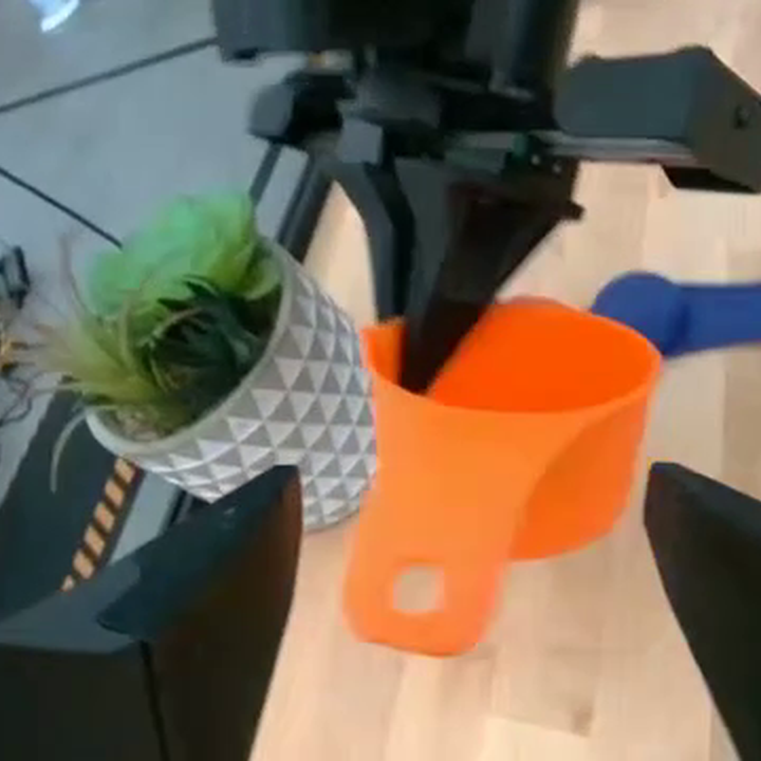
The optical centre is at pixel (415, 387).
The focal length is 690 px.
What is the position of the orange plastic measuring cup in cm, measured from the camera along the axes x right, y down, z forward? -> (2.1, 1.3, 14.9)
